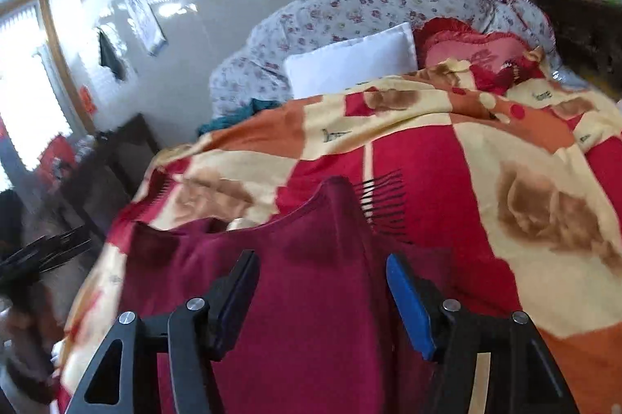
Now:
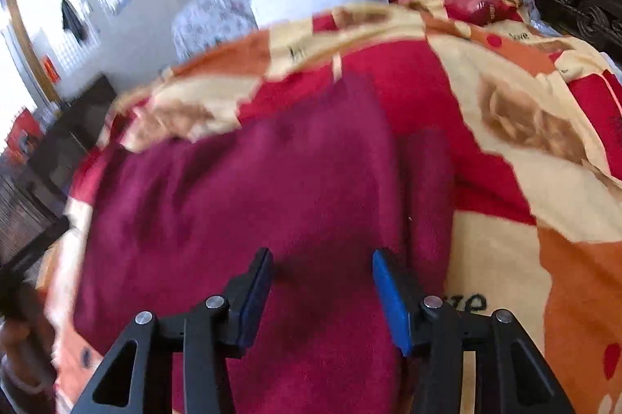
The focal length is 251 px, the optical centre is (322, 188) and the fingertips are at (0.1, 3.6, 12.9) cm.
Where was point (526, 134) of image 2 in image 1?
[539, 227]
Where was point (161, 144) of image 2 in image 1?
[198, 226]
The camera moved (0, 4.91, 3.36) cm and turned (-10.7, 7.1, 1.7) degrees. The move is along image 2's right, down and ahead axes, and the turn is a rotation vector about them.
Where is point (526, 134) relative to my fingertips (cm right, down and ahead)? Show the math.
Match in image 1: (539, 227)
Lens distortion: too large to triangulate
Estimated depth ≈ 18.4 cm
Right of the camera ≈ 20.3 cm
Down from the camera ≈ -5.3 cm
From the fingertips = (right, down, depth) - fingertips = (20.3, -5.3, 18.4) - (0.1, 3.6, 12.9) = (20.2, -8.9, 5.5) cm
Is that point where the fingertips would close? no
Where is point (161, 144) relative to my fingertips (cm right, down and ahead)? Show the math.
Match in image 1: (198, 226)
Lens distortion: too large to triangulate
Estimated depth ≈ 22.5 cm
Right of the camera ≈ -17.1 cm
Down from the camera ≈ -4.7 cm
From the fingertips = (right, down, depth) - fingertips = (-17.1, -4.7, 22.5) - (0.1, 3.6, 12.9) = (-17.2, -8.3, 9.6) cm
Is that point where the fingertips would close? no
